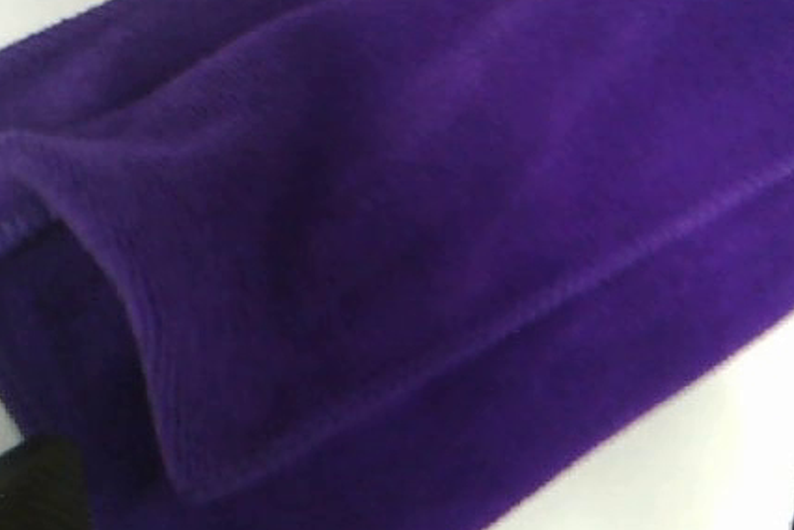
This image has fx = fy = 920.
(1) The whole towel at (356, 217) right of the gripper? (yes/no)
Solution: no
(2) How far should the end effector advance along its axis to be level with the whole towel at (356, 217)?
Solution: 5 centimetres
